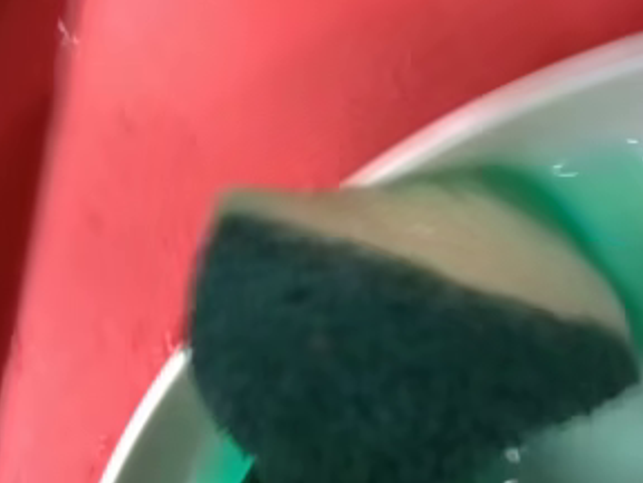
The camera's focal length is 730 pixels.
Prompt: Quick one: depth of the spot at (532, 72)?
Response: 9.1 cm

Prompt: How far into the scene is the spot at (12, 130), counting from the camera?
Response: 9.8 cm

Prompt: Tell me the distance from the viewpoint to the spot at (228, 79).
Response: 9.6 cm

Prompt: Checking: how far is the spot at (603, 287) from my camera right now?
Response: 8.9 cm

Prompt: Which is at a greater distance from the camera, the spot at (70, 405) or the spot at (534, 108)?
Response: the spot at (70, 405)

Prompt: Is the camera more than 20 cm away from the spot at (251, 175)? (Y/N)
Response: N

